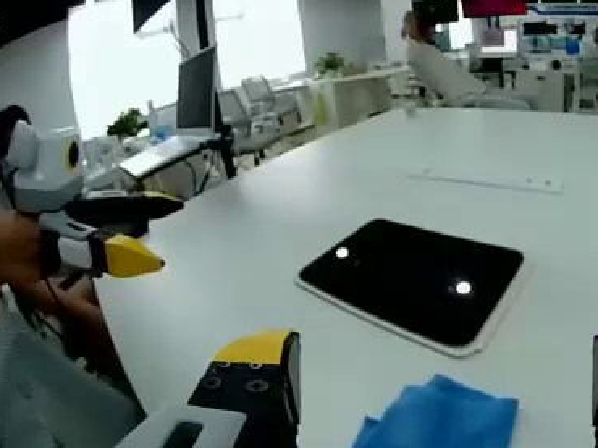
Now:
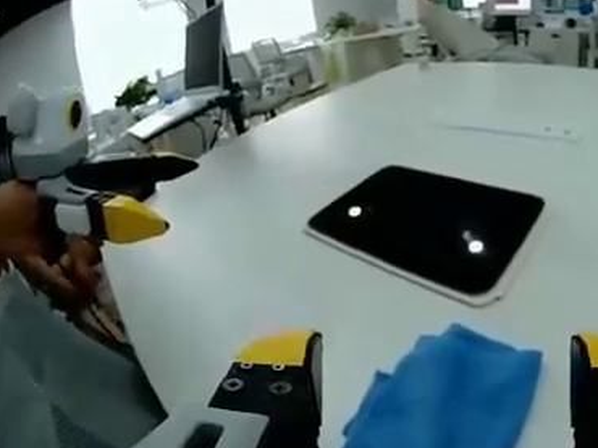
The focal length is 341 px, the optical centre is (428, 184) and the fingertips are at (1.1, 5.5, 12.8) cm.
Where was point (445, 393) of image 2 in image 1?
[429, 438]
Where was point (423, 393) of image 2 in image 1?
[409, 437]
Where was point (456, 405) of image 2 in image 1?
out of view
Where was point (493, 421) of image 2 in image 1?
out of view
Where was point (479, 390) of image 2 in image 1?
[460, 435]
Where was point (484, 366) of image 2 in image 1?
[465, 413]
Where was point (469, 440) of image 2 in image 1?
out of view
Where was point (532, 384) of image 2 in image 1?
[509, 429]
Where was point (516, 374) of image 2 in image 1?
[494, 421]
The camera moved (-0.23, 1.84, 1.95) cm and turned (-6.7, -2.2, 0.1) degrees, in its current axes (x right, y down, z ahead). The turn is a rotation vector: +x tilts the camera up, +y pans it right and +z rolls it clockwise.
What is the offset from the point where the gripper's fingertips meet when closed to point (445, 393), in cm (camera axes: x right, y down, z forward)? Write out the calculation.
Same point in image 1: (429, 438)
Lens distortion: too large to triangulate
Estimated depth ≈ 17.5 cm
Right of the camera ≈ 1.0 cm
Down from the camera ≈ 12.4 cm
Offset = (right, down, depth) - fingertips = (1.0, 12.4, 17.5) - (1.1, 5.5, 12.8) = (-0.1, 6.9, 4.7) cm
Would closing now pinch that exact spot? no
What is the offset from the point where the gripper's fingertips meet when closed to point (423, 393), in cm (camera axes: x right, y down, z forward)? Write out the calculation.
Same point in image 1: (409, 437)
Lens distortion: too large to triangulate
Estimated depth ≈ 17.5 cm
Right of the camera ≈ -0.3 cm
Down from the camera ≈ 12.4 cm
Offset = (right, down, depth) - fingertips = (-0.3, 12.4, 17.5) - (1.1, 5.5, 12.8) = (-1.4, 6.9, 4.7) cm
Would closing now pinch that exact spot? no
